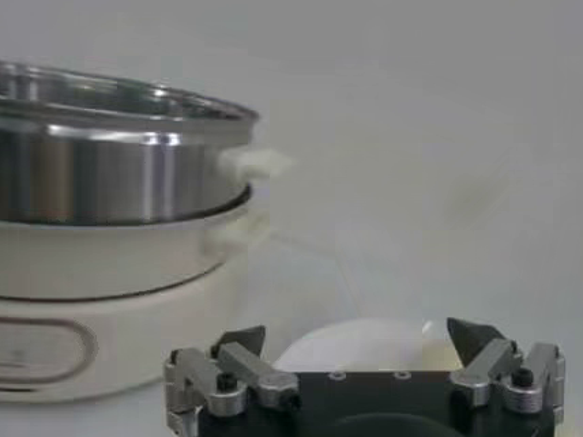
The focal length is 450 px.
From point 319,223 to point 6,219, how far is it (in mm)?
481

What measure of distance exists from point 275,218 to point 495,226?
1.080 ft

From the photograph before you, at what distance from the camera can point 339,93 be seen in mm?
654

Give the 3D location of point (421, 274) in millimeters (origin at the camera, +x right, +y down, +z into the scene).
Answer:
(195, 84, 659)

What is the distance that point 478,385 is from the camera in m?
0.144

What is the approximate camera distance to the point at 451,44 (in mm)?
597

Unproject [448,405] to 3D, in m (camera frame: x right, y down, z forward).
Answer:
(0.052, 0.062, 0.144)

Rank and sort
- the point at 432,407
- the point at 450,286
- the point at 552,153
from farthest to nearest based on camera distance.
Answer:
the point at 450,286, the point at 552,153, the point at 432,407

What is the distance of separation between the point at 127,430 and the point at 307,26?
21.50 inches

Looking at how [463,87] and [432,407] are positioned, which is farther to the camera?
[463,87]

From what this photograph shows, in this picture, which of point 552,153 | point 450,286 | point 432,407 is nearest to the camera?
point 432,407

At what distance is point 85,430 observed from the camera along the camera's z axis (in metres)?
0.328

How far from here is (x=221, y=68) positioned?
701 millimetres

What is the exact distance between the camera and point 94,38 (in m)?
0.758

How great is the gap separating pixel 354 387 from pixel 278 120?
22.54 inches

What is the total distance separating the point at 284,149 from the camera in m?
0.695

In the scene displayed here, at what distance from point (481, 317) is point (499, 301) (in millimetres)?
36

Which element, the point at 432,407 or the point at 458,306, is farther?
the point at 458,306

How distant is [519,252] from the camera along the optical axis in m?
0.611

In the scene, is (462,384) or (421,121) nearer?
(462,384)

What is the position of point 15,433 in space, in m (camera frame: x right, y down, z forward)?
(-0.178, 0.140, 0.310)

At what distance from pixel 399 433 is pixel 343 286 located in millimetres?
575

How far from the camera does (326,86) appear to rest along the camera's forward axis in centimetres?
65.8
